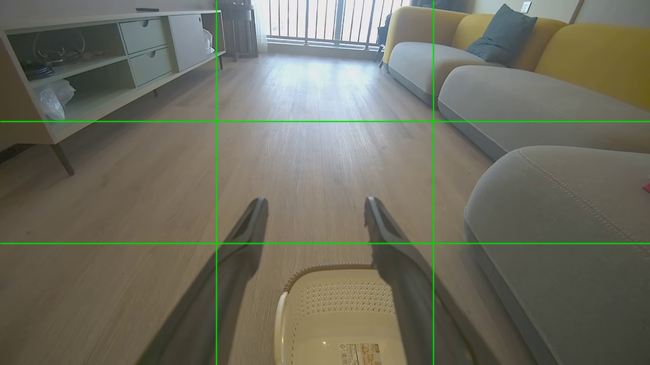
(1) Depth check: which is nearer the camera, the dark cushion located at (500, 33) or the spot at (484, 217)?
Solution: The spot at (484, 217).
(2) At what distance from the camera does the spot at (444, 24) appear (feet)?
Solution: ~7.7 feet.
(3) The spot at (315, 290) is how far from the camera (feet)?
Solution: ~1.7 feet.
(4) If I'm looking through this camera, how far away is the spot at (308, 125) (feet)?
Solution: ~4.6 feet.
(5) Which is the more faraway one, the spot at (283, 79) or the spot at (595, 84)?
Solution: The spot at (283, 79).
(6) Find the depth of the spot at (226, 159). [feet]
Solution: ~3.5 feet.
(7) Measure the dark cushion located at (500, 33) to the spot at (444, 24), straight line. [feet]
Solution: ~2.8 feet.
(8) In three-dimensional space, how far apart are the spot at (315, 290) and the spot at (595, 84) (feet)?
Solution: ~5.4 feet.
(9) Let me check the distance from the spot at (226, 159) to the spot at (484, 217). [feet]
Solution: ~3.1 feet.
